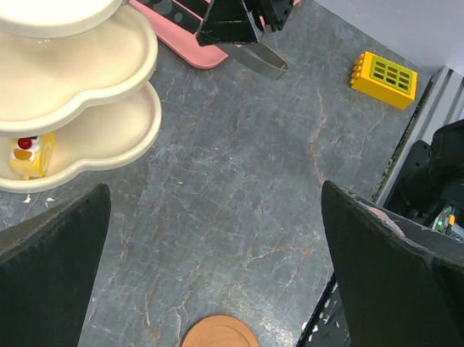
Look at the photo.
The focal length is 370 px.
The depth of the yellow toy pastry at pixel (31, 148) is 413 mm.
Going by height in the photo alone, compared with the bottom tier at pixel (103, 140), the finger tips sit lower.
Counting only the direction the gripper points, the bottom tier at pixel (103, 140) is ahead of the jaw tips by 230 mm.
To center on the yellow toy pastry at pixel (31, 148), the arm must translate left.
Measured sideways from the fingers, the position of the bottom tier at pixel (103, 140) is 147 mm left.
